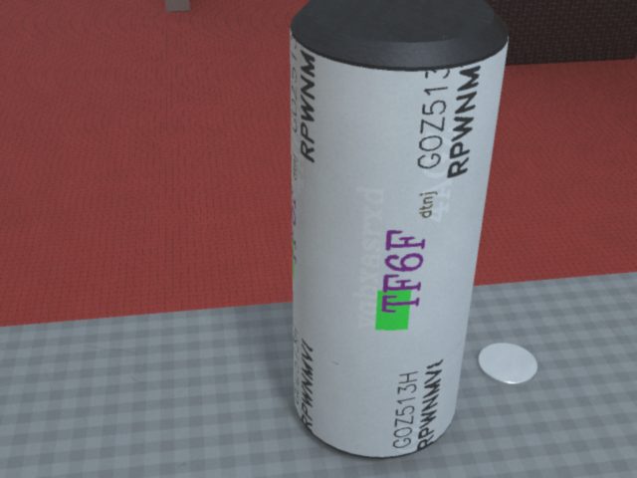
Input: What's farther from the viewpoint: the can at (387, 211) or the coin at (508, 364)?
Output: I think the coin.
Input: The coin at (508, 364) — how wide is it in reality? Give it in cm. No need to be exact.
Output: About 2 cm.
